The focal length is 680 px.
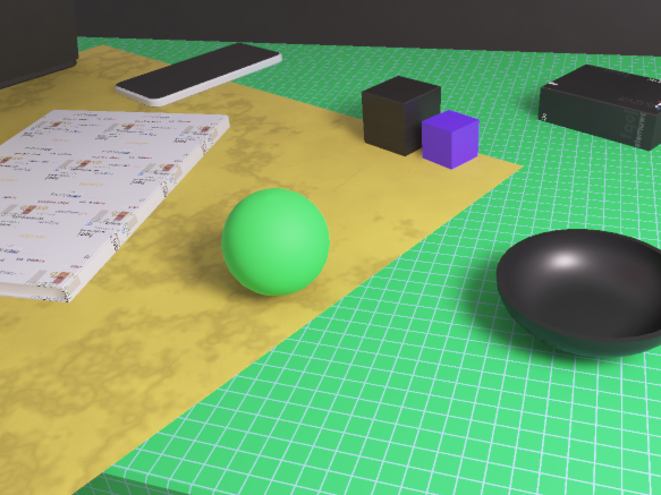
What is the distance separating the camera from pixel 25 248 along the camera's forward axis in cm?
41.2

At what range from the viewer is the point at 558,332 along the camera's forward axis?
0.288 metres

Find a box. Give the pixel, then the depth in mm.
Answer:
[618,105], 477 mm

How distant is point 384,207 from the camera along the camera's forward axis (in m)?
0.438

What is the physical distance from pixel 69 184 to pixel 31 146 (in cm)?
8.8

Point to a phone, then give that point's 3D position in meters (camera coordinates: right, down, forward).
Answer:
(196, 75), at (-0.129, -0.166, 0.662)

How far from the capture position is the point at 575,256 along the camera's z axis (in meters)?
0.354

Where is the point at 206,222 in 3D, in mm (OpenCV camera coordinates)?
(-79, -16, 441)

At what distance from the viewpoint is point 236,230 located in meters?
0.340

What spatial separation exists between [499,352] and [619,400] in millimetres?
56

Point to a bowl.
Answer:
[595, 291]

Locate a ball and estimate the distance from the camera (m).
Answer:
(276, 241), 0.332 m

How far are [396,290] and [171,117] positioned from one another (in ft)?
0.970

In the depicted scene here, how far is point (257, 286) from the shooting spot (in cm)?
34.5

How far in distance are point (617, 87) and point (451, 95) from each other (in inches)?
5.52

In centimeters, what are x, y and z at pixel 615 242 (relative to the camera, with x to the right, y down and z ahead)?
(14.7, -0.2, 34.6)

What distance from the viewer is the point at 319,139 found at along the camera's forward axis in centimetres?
53.4

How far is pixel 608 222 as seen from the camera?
40.2 cm
